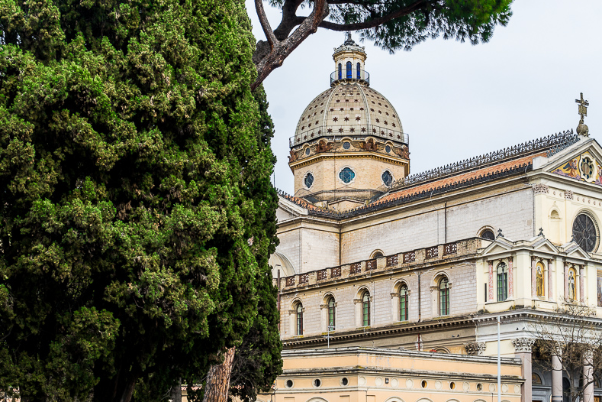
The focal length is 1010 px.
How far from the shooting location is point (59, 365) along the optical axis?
60.4ft

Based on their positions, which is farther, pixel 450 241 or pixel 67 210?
pixel 450 241

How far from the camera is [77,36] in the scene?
19087mm

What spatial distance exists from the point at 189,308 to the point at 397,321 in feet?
136

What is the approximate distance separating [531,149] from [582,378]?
51.4 ft

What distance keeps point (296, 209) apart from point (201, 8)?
48.9 metres

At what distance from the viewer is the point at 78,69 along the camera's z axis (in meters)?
18.1

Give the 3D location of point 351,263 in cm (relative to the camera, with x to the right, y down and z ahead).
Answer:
(322, 398, 6449)

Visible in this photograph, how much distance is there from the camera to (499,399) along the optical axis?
48496mm

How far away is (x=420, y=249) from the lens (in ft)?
191

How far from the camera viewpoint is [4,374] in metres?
18.5

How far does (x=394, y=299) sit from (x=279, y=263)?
517 inches

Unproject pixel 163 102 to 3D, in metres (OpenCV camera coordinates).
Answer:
(-2.54, -1.81, 18.78)

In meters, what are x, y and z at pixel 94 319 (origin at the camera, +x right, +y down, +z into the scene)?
(-3.72, 2.12, 18.24)

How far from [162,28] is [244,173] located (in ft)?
11.8

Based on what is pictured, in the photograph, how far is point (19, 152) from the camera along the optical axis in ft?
58.5

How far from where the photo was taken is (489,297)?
5391 cm

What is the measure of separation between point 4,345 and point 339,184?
5823 centimetres

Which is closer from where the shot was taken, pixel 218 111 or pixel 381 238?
pixel 218 111

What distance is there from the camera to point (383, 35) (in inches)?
1015

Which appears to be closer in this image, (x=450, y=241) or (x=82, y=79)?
(x=82, y=79)
